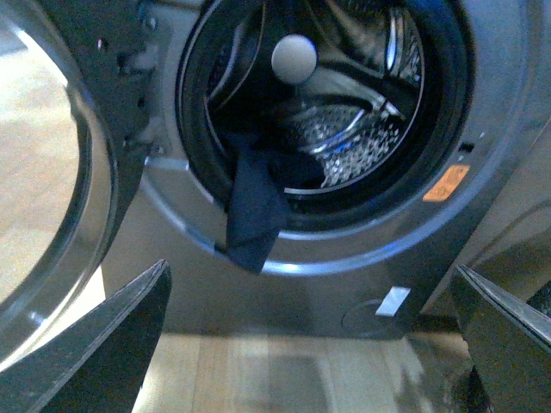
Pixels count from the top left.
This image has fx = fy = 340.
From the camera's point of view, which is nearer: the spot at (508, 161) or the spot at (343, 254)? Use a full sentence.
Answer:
Of the spot at (508, 161) and the spot at (343, 254), the camera is closer to the spot at (508, 161).
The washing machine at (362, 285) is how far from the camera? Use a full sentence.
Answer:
From where the picture was taken, the washing machine at (362, 285) is about 0.567 metres away.
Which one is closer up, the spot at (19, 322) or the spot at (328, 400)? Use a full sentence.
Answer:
The nearer to the camera, of the spot at (19, 322) and the spot at (328, 400), is the spot at (19, 322).
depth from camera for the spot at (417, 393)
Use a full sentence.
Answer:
In this image, the depth of the spot at (417, 393) is roughly 0.633 metres.
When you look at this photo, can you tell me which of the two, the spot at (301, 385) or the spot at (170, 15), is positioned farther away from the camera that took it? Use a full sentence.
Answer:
Between the spot at (170, 15) and the spot at (301, 385), the one that lies farther from the camera is the spot at (301, 385).
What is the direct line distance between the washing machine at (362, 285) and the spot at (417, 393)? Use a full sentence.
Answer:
The direct distance between the washing machine at (362, 285) and the spot at (417, 393) works out to 0.257 metres.
